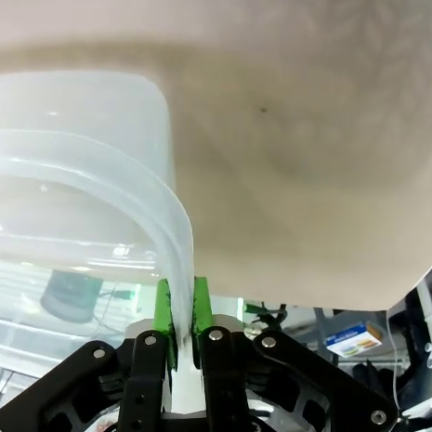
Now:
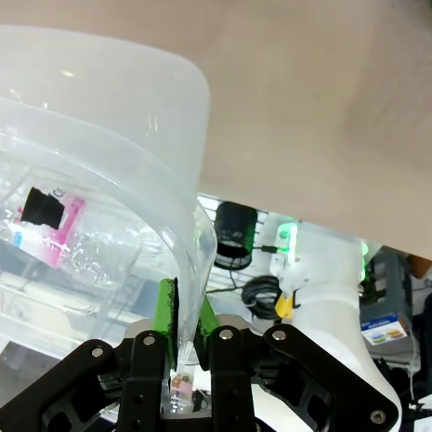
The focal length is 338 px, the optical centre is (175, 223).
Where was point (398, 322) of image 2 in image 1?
[367, 333]
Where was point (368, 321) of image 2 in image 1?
[333, 335]
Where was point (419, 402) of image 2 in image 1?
[404, 415]
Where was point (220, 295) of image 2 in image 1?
hidden
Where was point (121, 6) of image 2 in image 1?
out of view
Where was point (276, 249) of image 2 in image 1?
[130, 294]
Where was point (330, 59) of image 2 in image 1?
out of view
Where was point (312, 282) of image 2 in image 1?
hidden
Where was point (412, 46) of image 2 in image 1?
out of view
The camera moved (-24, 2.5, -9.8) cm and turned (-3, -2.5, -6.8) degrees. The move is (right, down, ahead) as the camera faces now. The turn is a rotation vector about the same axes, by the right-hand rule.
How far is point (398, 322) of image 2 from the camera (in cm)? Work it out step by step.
Same point in image 1: (367, 333)
Lens distortion: too large to triangulate
Estimated depth ≈ 127.0 cm
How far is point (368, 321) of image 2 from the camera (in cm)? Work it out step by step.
Same point in image 1: (333, 335)
Lens distortion: too large to triangulate
Estimated depth ≈ 137.3 cm
